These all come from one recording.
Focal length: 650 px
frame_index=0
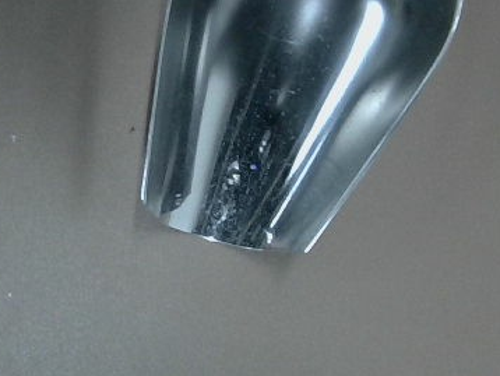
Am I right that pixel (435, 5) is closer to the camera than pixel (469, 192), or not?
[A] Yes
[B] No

A

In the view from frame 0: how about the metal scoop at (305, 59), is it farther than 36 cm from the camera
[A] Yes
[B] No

B

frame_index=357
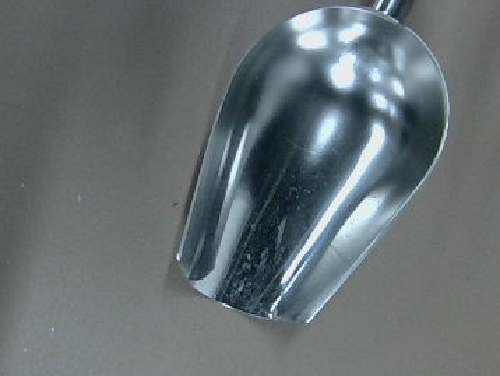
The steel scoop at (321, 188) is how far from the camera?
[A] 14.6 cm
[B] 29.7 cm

B

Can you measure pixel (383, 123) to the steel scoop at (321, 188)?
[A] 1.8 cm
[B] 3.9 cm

B

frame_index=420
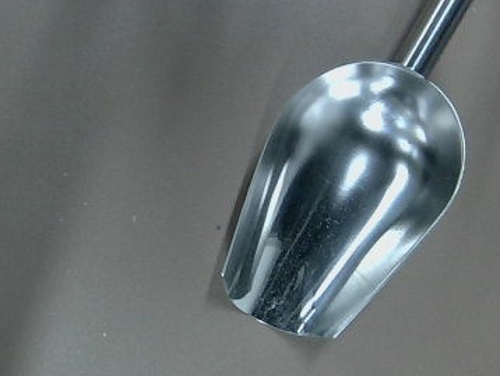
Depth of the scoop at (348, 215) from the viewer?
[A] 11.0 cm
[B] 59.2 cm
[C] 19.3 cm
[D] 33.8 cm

D

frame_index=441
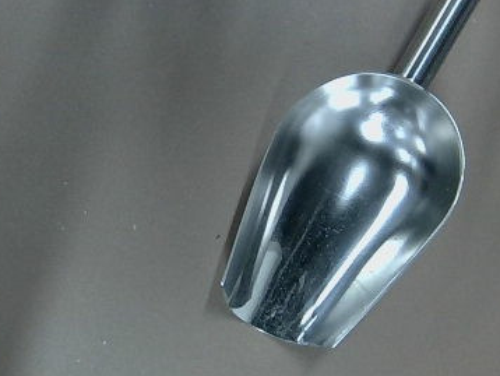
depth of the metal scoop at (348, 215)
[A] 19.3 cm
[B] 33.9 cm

B

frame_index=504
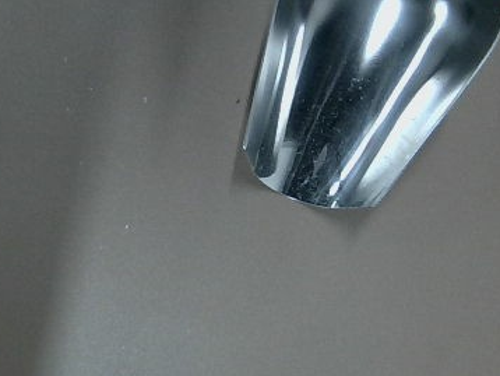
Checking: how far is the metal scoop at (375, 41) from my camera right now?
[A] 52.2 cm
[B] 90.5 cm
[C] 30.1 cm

C

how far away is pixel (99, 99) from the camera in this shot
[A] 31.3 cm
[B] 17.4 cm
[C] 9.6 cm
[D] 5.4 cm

A

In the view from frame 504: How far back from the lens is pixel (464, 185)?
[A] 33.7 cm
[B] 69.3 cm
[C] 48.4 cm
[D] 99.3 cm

A

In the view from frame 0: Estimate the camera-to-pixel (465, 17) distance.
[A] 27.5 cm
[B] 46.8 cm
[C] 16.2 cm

A

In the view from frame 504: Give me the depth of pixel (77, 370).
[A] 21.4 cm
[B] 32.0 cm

B

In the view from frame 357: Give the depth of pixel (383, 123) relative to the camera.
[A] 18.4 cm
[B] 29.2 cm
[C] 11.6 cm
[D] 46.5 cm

B

